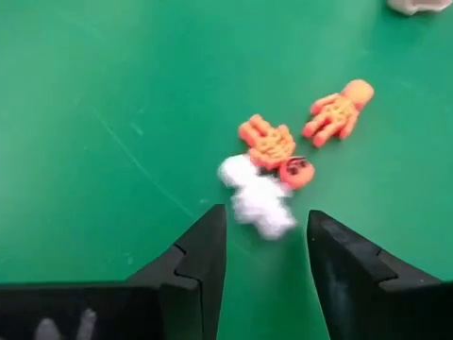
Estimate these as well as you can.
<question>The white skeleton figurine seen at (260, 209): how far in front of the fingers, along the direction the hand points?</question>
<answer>0.4 in</answer>
